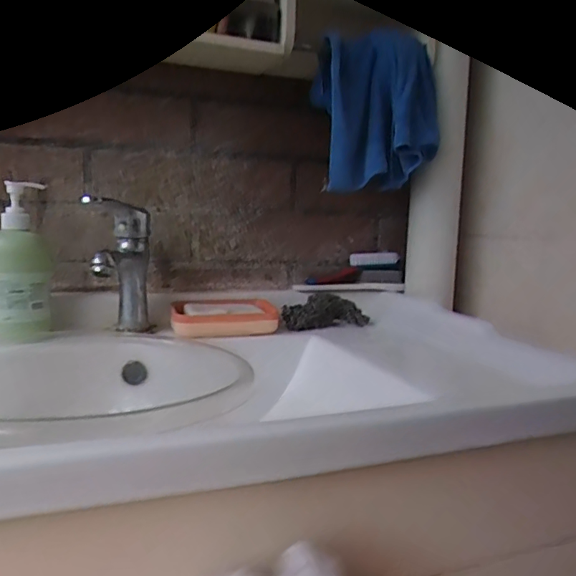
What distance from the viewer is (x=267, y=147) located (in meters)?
0.78

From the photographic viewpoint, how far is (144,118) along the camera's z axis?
27.79 inches

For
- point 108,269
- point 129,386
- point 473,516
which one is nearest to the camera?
point 473,516

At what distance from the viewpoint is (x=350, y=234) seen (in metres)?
0.83

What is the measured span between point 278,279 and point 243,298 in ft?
0.23

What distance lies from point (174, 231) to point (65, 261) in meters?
0.15

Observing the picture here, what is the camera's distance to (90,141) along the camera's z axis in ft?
2.27

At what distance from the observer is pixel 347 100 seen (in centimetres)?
70.7

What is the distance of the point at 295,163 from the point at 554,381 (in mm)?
471

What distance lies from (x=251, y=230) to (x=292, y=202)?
3.26 inches

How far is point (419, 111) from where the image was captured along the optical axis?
2.378 feet

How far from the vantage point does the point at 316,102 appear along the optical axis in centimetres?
73.5

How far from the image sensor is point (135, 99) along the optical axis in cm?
69.9

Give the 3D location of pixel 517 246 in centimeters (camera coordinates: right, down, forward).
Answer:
(35.2, -6.4, 79.2)

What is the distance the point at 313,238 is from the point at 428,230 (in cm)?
17.5

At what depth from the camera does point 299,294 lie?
76.8 centimetres

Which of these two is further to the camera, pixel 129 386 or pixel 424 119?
pixel 424 119

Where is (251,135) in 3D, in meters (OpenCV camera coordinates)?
(-0.055, -0.226, 0.764)

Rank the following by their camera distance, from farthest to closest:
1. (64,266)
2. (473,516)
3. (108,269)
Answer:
(64,266) → (108,269) → (473,516)

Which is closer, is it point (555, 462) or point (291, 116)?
point (555, 462)

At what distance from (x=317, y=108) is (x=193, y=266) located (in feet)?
0.94

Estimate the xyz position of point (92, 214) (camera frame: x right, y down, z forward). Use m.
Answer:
(-0.264, -0.099, 0.698)

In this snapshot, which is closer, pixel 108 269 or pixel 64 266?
pixel 108 269
